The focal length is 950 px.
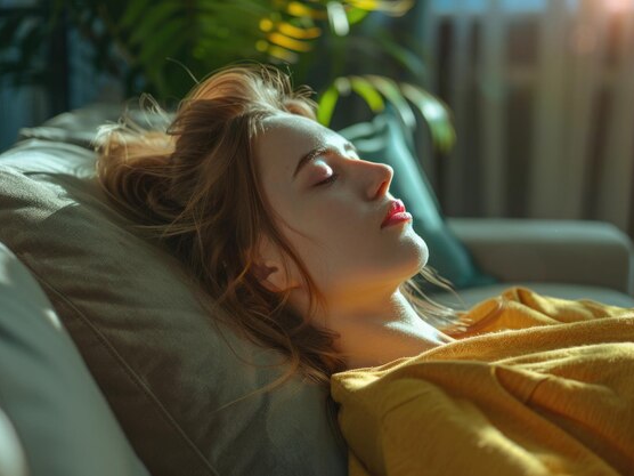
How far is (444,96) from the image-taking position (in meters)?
3.33

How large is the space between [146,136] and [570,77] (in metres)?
2.18

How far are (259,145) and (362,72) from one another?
6.83 ft

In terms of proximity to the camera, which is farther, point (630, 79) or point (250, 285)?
point (630, 79)

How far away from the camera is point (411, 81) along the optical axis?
3.21m

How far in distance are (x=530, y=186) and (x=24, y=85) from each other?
1717mm

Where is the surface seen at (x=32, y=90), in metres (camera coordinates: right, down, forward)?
(-0.93, -0.48, 3.11)

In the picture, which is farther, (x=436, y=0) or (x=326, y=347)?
(x=436, y=0)

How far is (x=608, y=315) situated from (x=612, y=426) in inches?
16.7

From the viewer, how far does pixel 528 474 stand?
0.79 meters

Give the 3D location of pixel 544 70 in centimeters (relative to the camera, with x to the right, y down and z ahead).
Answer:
(77, -57, 320)

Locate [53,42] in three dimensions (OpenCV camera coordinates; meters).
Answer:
(-0.79, -0.58, 2.82)

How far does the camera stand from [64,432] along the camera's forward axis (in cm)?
71

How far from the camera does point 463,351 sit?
41.2 inches

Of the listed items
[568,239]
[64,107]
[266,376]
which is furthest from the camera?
[64,107]

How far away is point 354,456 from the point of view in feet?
3.28

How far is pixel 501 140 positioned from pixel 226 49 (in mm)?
1374

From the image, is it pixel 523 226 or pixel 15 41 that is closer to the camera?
pixel 523 226

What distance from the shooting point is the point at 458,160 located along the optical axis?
334cm

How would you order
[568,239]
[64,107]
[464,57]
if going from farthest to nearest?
[464,57], [64,107], [568,239]

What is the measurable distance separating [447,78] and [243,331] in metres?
2.42

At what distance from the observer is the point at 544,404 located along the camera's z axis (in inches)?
36.0

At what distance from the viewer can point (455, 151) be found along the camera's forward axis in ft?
10.9
